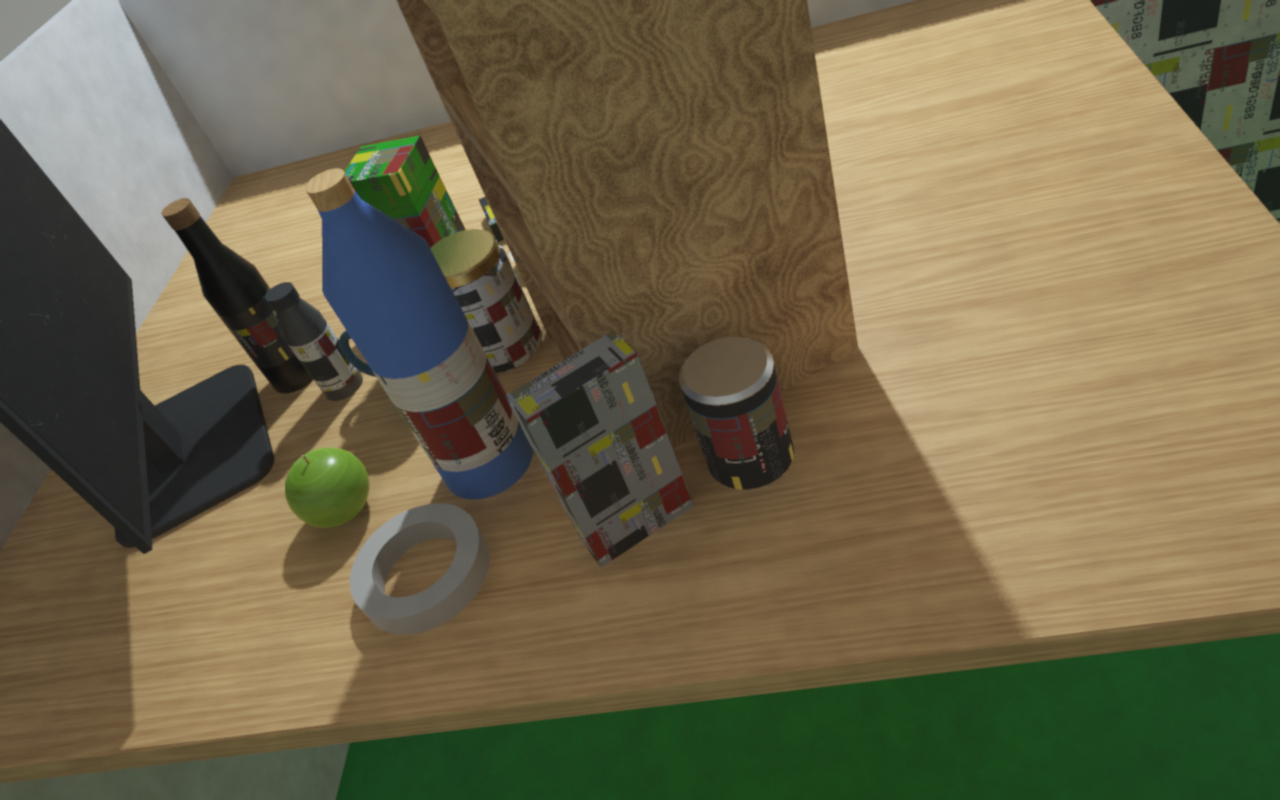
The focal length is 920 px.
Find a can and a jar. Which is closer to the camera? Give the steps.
Can: at (738, 412), depth ≈ 69.1 cm
Jar: at (489, 297), depth ≈ 88.9 cm
Comparison: 69.1 < 88.9
Closer to the camera: can
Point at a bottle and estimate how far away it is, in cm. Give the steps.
Location: (417, 341)
Endpoints: (366, 361), (457, 302)
Apparent span = sqrt((457 - 366)^2 + (361 - 302)^2) = 108 px
True span ≈ 8.5 cm
Depth = focal length * true span / apparent span = 920 * 8.5 / 108 = 72.4 cm
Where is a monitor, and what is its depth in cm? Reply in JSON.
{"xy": [97, 379], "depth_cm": 84.4}
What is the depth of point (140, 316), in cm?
124.2
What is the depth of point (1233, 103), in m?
1.621
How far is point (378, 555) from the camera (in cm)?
78.9
